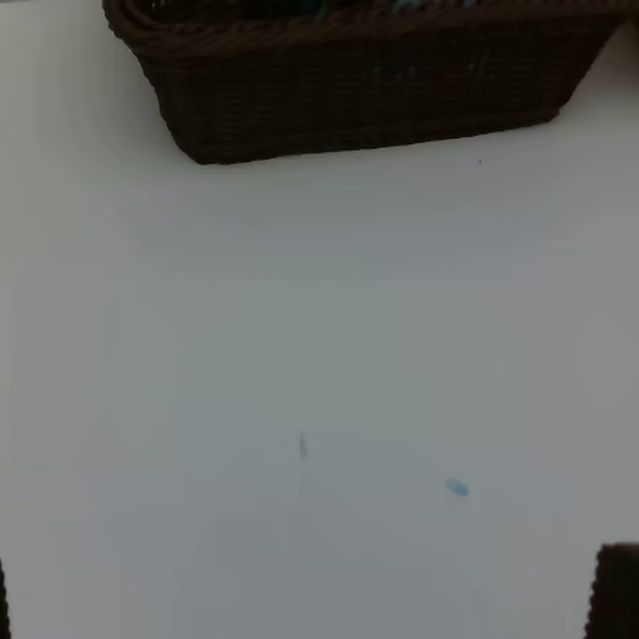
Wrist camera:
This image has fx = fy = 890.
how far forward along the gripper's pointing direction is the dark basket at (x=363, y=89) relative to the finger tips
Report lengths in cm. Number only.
43.0
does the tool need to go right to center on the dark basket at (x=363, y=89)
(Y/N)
Y.
